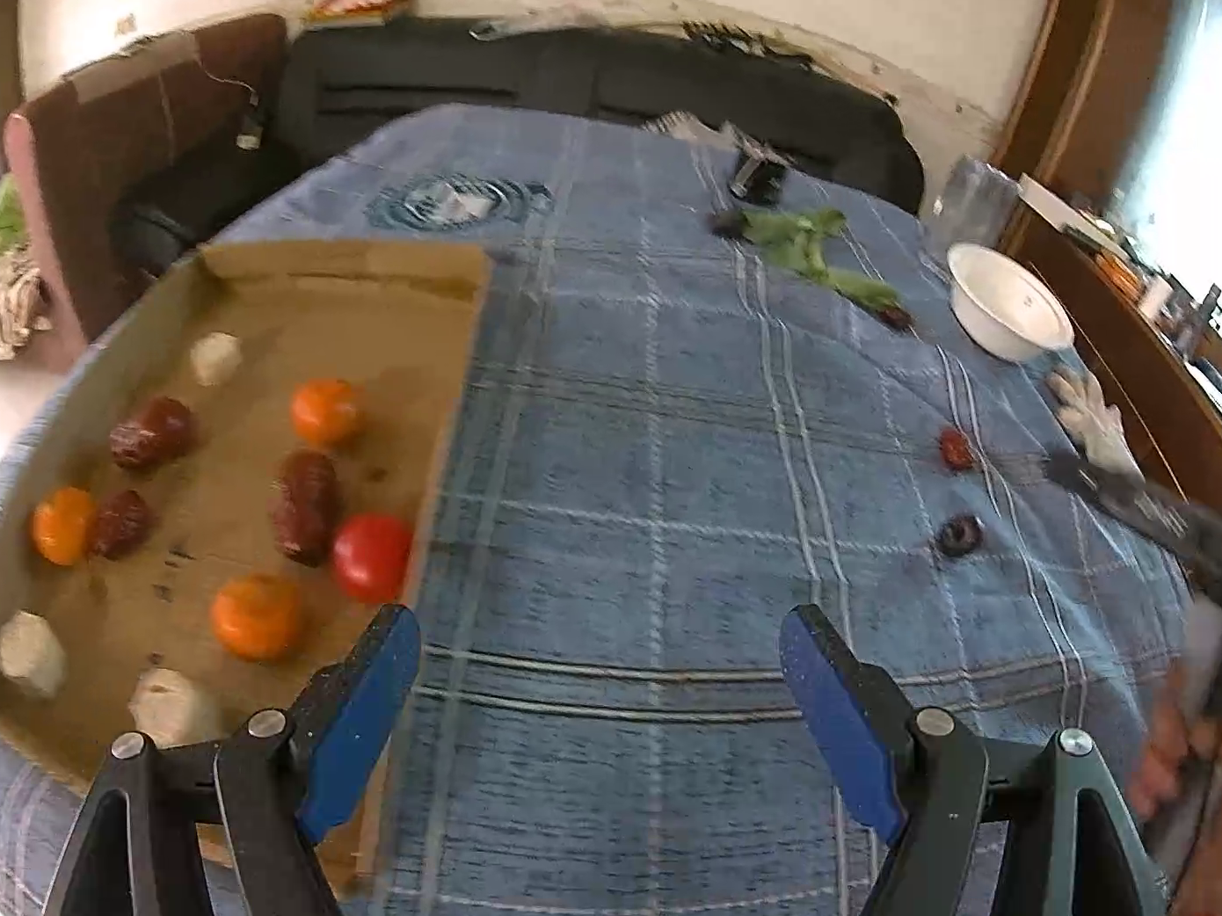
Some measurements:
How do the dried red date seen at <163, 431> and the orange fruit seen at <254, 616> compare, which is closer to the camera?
I'd say the orange fruit.
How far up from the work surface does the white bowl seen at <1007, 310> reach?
I'd say 5.4 centimeters.
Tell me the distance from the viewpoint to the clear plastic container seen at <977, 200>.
I'd estimate 43.0 centimeters.
